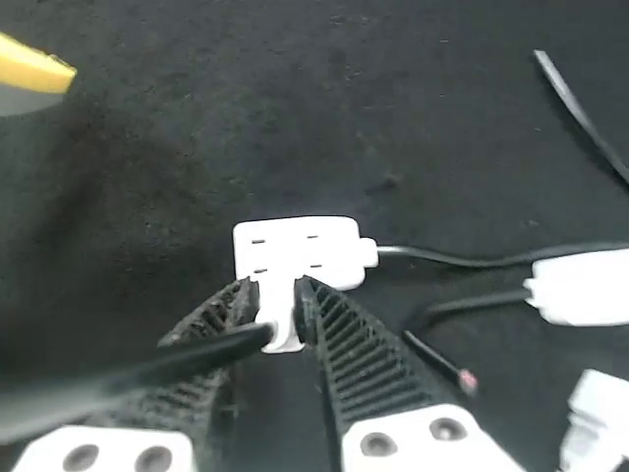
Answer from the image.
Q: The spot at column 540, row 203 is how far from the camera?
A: 21.6 cm
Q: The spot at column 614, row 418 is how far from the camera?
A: 17.3 cm
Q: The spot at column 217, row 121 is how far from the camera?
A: 20.4 cm
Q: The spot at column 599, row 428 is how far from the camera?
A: 17.6 cm
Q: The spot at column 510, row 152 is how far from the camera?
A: 21.9 cm
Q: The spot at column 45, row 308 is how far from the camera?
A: 17.8 cm
